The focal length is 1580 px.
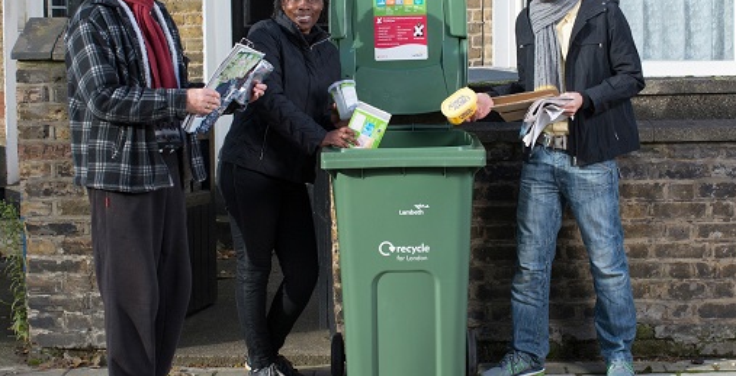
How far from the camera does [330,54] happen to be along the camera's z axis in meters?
6.53

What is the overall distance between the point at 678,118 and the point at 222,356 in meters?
2.60

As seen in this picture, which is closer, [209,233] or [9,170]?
[209,233]

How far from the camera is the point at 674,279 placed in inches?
278

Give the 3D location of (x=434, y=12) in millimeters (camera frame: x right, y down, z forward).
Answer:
(286, -753, 6746)

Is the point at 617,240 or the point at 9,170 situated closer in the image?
the point at 617,240

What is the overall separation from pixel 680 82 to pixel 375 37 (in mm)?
1936

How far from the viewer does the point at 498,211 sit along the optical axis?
22.9 feet

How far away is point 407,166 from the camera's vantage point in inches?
236

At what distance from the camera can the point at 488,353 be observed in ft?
23.2

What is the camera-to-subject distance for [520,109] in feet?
20.9

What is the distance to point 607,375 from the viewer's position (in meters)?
6.68

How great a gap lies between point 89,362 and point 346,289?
1.54 m

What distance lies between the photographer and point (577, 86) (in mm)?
6448

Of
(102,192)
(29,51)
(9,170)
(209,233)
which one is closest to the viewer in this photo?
(102,192)

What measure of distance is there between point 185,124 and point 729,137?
8.21 ft

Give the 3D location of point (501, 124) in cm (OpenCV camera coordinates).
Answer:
(60, -29, 704)

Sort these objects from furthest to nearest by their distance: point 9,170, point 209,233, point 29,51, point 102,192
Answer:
point 9,170 → point 209,233 → point 29,51 → point 102,192

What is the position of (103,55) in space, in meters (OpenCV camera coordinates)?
(-0.95, -0.48, 5.71)

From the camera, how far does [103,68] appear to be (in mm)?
5683

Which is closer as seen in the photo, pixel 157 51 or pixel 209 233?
pixel 157 51

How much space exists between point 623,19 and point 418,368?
166cm

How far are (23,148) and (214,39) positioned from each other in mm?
4193
